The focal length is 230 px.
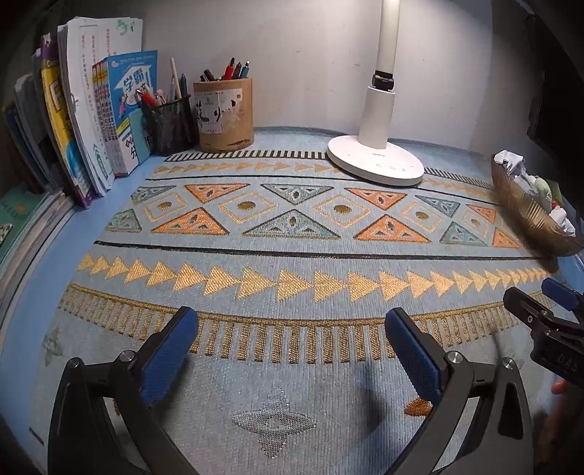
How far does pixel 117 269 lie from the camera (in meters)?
0.162

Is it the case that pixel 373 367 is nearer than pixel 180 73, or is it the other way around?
pixel 373 367

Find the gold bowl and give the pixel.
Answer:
(526, 216)

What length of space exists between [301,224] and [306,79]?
29.1 cm

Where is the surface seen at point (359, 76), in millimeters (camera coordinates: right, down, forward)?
(125, -297, 302)

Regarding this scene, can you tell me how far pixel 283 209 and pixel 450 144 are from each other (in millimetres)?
431

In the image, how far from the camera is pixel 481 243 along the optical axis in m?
0.201

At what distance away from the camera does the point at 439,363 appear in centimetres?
6.0

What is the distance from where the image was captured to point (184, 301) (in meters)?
0.148

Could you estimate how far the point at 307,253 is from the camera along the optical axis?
0.607 ft

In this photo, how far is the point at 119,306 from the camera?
0.450 ft

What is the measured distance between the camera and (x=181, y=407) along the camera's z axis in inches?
3.72

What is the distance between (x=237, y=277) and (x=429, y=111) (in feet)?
1.509

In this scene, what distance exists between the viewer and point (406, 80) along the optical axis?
0.953 ft

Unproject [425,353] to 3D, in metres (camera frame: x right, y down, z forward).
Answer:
(0.053, 0.042, 0.068)

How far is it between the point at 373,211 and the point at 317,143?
0.197 meters

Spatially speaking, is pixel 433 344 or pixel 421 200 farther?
pixel 421 200

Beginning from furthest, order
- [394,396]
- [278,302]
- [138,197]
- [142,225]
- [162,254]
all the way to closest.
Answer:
[138,197], [142,225], [162,254], [278,302], [394,396]
